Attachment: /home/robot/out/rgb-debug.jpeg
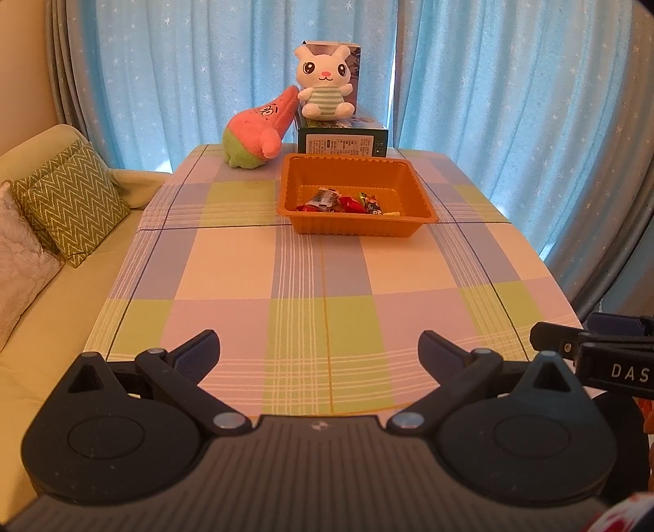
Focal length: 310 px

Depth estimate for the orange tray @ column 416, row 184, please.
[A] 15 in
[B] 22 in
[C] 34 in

B

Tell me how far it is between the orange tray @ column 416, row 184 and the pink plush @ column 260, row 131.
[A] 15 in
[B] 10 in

A

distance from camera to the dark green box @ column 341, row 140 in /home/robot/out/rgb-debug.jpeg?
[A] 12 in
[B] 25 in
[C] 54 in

B

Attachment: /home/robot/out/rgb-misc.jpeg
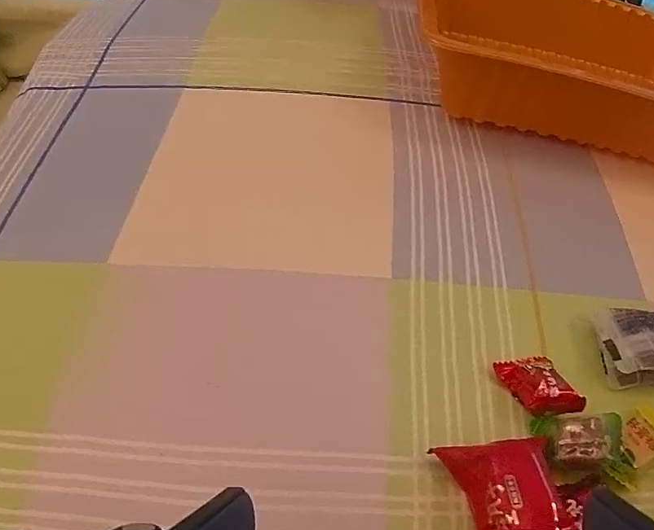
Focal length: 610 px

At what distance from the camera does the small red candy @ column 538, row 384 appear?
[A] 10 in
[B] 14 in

A

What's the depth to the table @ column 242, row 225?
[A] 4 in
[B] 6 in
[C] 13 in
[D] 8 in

C

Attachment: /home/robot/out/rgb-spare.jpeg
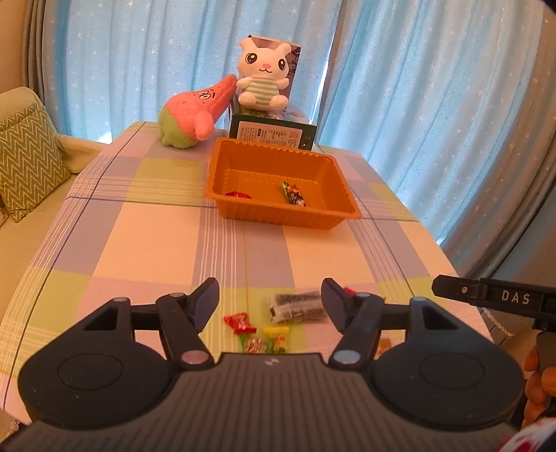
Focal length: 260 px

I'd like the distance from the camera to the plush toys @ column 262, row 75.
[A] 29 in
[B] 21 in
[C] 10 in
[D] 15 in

B

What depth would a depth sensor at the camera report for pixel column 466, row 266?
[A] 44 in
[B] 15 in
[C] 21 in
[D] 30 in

A

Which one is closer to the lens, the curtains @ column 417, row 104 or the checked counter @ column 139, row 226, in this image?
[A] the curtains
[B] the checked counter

B

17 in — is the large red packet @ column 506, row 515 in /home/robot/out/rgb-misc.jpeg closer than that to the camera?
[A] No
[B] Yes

B

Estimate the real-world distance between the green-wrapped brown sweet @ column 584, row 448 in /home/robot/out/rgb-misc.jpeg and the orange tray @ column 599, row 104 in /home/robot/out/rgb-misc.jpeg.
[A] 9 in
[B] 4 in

A

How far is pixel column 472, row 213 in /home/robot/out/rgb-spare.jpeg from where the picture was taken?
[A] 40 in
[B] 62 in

A

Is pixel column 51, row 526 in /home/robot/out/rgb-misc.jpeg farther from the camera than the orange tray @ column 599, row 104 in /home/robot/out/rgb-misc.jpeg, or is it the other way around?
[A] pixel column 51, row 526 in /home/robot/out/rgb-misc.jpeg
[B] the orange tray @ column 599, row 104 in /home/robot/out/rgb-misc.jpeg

B

